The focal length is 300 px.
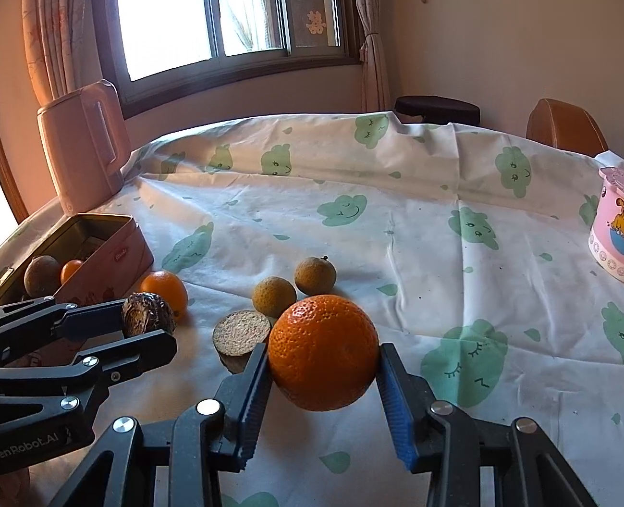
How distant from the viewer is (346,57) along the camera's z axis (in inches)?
71.92

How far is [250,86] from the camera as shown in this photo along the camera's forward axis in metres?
1.37

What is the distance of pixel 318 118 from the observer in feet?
1.19

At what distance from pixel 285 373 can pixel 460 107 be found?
2.03m

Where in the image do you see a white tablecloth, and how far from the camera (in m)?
[415,255], 0.213 m

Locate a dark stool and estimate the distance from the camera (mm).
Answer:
(437, 109), 1592 mm

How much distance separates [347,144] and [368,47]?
6.805 feet

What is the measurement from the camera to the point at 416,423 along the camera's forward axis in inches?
2.60

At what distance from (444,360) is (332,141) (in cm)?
28.4

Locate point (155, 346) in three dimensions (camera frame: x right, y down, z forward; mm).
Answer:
(-76, 43, 122)

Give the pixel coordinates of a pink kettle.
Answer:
(79, 150)

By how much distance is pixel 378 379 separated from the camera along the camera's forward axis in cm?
10.5

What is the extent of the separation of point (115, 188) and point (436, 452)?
56.8 centimetres

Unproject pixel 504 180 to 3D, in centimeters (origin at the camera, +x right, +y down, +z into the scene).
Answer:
(20.5, -8.2, 26.2)

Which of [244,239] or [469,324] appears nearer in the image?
[469,324]

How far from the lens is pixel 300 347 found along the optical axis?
0.10 meters

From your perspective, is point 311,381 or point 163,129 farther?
point 163,129

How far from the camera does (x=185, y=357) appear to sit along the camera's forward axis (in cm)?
16.4

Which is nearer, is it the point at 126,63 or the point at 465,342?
the point at 465,342

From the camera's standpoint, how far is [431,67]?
73.42 inches

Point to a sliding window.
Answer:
(233, 6)
